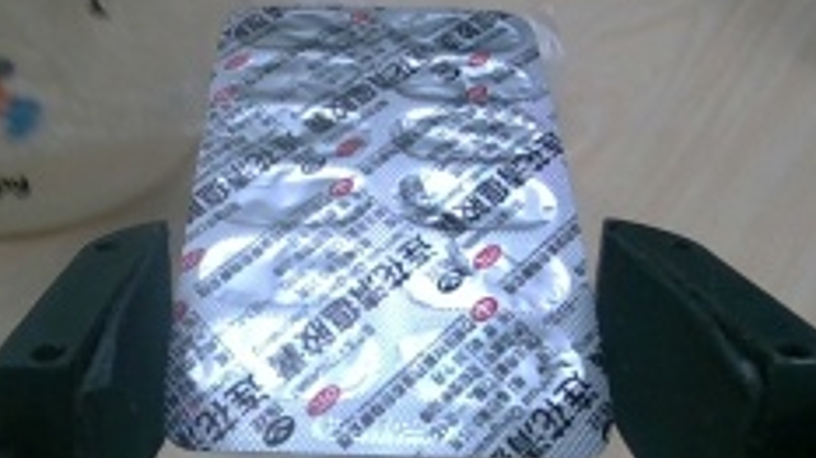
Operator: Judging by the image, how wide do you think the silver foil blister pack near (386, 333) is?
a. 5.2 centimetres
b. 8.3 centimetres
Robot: a.
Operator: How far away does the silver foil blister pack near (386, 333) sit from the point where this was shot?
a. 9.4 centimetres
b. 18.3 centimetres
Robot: a.
